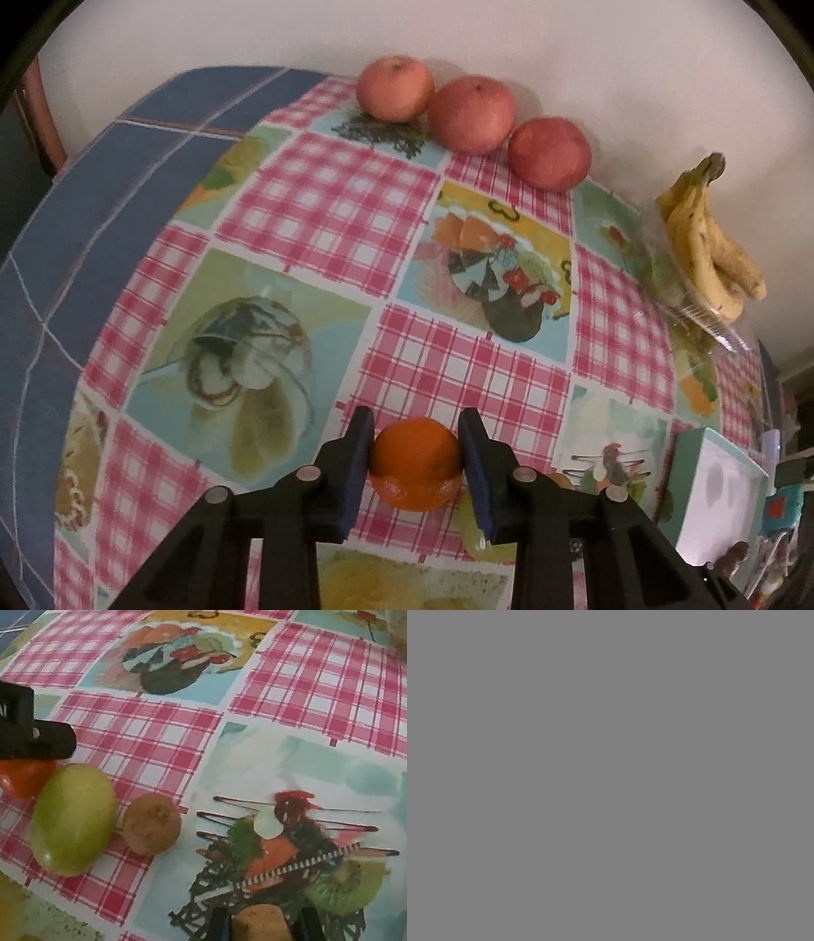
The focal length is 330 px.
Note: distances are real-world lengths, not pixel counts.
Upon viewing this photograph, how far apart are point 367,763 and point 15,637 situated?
414 millimetres

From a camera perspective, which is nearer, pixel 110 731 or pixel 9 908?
pixel 9 908

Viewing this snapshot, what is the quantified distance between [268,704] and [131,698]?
0.294 ft

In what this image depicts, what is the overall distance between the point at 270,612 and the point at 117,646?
131 mm

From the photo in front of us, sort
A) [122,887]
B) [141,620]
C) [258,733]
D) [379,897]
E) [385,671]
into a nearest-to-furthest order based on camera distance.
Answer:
[379,897] < [122,887] < [258,733] < [385,671] < [141,620]

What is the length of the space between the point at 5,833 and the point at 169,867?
0.362ft

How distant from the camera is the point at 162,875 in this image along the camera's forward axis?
0.473 feet

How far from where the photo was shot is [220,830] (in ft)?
0.497

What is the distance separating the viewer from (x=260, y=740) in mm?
175

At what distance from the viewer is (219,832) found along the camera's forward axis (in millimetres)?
151

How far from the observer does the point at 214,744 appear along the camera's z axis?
7.03 inches

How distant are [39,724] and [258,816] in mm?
119

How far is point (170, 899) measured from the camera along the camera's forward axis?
5.39 inches

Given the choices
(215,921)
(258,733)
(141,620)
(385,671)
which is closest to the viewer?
(215,921)

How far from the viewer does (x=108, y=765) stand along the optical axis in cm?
18.5

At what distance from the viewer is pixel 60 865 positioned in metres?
0.127

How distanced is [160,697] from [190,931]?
5.56 inches

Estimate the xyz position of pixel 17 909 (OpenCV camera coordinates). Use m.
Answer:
(-0.102, 0.064, 0.145)

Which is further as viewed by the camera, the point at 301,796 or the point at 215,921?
the point at 301,796

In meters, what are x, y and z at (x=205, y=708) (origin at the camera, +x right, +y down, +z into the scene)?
(0.001, -0.040, 0.194)

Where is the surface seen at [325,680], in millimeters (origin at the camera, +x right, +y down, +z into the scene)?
(75, -63, 195)

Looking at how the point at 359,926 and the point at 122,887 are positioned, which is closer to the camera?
the point at 359,926

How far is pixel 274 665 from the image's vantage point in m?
0.210
